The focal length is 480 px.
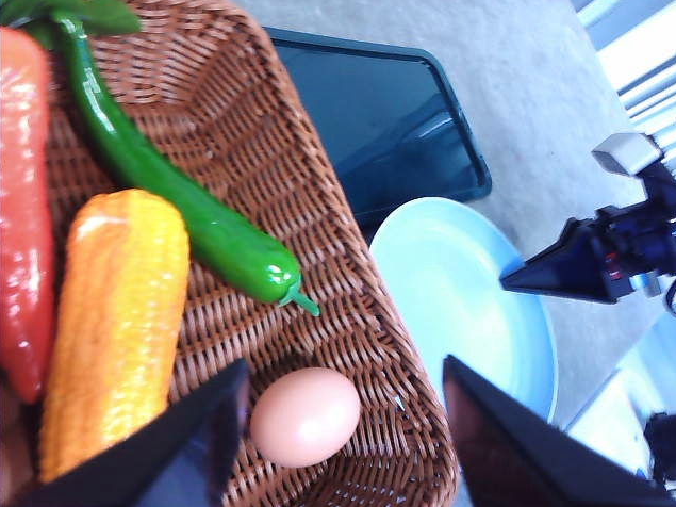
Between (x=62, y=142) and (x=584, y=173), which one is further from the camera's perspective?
(x=584, y=173)

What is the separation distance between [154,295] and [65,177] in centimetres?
8.8

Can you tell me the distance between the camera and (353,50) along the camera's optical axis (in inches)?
17.03

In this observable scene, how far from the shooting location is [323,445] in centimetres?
22.9

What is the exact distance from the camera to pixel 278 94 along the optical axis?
0.892 feet

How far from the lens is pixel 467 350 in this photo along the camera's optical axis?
383mm

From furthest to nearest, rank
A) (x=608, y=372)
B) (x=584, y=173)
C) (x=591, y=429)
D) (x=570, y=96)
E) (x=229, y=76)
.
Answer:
1. (x=570, y=96)
2. (x=584, y=173)
3. (x=608, y=372)
4. (x=591, y=429)
5. (x=229, y=76)

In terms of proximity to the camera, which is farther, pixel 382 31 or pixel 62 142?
pixel 382 31

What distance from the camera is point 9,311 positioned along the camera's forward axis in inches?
7.32

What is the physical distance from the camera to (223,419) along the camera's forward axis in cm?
10.4

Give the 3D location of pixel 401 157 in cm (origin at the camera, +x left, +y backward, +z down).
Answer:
(-5.6, -42.1, -8.4)

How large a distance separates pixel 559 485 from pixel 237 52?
0.269m

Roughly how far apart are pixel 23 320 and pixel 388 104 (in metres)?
0.337

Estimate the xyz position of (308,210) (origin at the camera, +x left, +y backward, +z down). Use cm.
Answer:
(1.7, -27.2, -2.4)

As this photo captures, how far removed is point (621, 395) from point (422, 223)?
30.5 cm

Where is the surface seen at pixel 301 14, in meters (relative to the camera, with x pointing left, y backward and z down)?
(0.030, -0.411, -0.202)

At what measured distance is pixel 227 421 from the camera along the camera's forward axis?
0.108 metres

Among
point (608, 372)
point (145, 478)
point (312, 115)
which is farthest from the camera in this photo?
point (608, 372)

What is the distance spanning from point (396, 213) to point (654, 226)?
0.189 meters

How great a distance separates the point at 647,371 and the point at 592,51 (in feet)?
2.030

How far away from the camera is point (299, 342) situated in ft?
0.908

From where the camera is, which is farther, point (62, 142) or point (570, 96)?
point (570, 96)

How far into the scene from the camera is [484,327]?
40.7 centimetres
